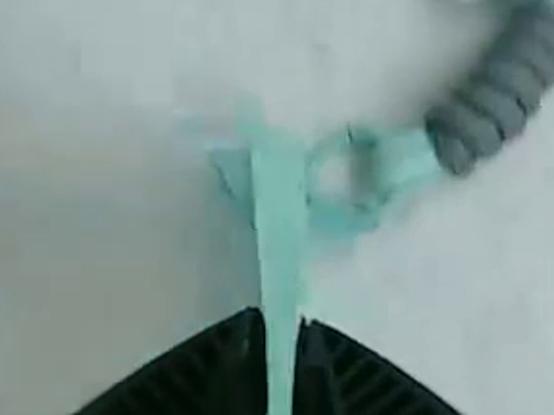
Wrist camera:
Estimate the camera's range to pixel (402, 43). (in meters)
0.193 m.

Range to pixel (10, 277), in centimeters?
Its depth is about 19.0 cm.

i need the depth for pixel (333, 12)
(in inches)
Roughly 7.6 in from the viewpoint.

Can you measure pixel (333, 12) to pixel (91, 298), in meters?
Roughly 0.083 m in a straight line.

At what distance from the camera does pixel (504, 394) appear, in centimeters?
I'd estimate 18.5 cm.

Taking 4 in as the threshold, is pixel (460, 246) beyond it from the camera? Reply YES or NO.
YES

